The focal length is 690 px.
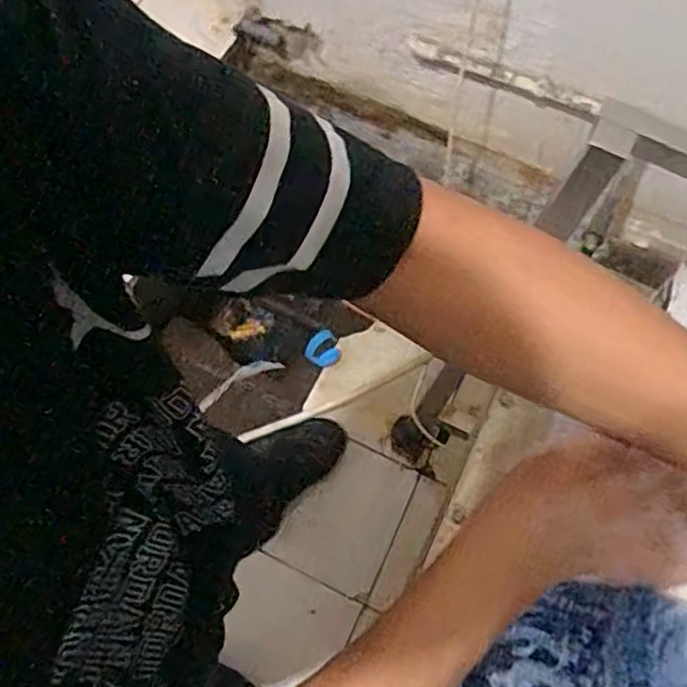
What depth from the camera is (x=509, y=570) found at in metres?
0.332

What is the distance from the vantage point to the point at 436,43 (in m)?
1.164

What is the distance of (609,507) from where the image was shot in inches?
12.92

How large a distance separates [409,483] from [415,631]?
1140mm

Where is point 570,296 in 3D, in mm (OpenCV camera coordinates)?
(97, -20, 297)

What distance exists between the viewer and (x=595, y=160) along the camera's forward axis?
693mm

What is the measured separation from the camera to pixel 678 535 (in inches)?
12.83

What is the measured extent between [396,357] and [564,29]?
0.721m

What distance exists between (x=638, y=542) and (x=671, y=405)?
0.074m

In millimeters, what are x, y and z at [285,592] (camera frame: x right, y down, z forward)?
(-115, 491, 1348)

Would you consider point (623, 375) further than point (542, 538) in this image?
No

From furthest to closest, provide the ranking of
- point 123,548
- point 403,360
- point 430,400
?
1. point 403,360
2. point 430,400
3. point 123,548

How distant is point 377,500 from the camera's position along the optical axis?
1.447m

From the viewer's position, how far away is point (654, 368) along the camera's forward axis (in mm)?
293

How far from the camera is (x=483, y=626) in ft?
1.071

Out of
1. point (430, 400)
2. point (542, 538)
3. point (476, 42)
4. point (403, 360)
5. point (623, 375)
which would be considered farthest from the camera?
point (403, 360)

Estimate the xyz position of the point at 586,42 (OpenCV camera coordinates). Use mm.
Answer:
(374, -463, 1073)

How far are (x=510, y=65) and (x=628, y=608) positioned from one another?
0.982 meters

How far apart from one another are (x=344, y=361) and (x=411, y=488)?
12.34 inches

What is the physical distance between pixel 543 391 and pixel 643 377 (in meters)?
0.042

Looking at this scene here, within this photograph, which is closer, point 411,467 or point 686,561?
point 686,561

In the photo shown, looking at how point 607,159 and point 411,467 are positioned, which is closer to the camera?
point 607,159

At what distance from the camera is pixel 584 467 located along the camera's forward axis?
336 mm
